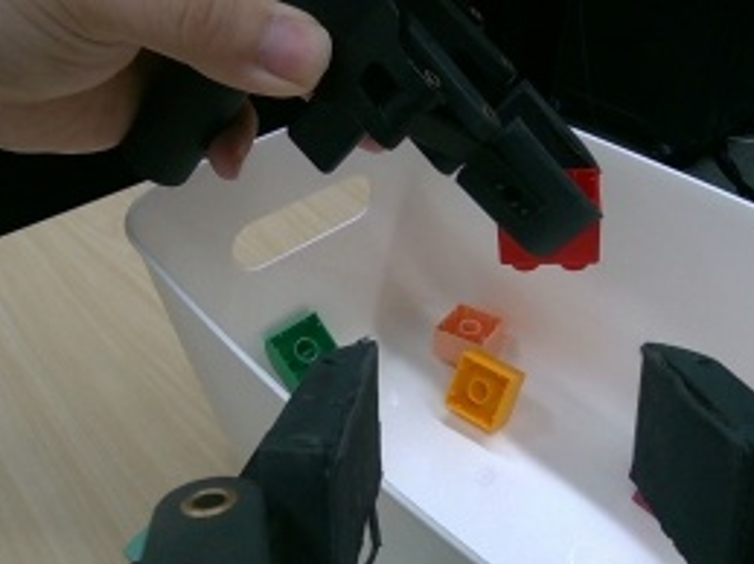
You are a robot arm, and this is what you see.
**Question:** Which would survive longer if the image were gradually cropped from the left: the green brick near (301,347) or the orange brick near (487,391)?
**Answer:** the orange brick

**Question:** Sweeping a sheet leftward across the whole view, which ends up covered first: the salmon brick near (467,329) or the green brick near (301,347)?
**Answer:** the salmon brick

